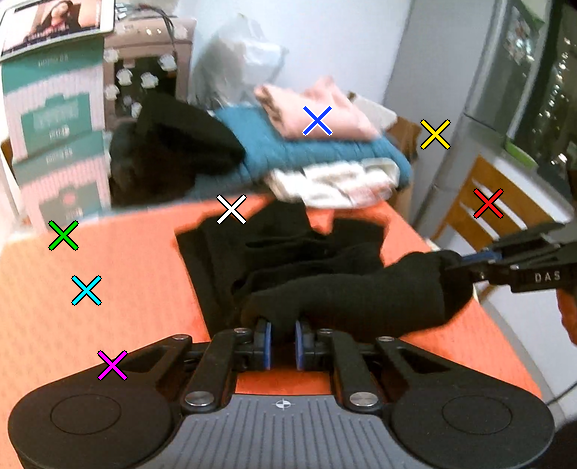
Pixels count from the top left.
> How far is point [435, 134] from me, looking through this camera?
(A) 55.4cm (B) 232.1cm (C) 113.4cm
C
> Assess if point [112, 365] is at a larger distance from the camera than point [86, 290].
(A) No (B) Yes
A
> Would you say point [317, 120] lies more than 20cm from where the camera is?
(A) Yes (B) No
A
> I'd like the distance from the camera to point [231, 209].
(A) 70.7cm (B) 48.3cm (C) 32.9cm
B
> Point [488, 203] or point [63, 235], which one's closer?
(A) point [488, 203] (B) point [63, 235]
B
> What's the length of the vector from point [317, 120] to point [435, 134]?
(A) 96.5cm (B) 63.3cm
A
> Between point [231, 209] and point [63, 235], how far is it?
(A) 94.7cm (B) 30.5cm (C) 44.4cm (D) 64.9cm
B
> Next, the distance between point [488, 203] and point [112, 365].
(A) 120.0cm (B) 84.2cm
A
